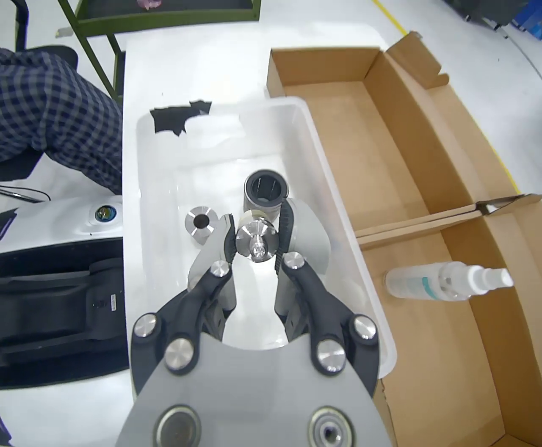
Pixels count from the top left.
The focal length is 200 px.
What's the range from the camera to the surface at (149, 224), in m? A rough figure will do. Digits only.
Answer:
0.21
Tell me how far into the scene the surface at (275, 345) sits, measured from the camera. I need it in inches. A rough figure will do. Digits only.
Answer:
9
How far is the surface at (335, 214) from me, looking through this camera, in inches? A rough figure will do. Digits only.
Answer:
8
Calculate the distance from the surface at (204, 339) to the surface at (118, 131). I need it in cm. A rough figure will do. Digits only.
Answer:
54
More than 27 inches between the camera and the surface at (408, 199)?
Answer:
No.
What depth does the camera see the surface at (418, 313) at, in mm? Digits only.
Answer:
259
